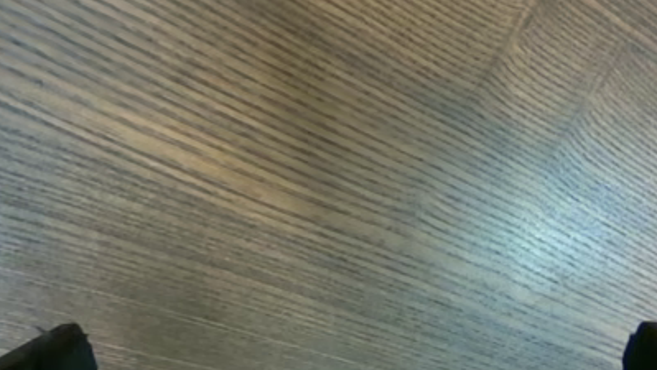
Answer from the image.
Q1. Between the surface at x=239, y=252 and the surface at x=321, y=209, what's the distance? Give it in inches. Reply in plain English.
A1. Roughly 1.0 in in a straight line.

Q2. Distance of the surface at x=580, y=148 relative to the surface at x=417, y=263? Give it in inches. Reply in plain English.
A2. Approximately 2.6 in.

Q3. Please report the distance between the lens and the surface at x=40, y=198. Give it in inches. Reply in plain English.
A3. The camera is 5.5 in from the surface at x=40, y=198.

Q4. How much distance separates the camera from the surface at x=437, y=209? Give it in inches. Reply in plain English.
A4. I'd estimate 6.6 in.

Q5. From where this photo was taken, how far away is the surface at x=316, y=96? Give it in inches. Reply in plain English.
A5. Looks like 5.8 in.

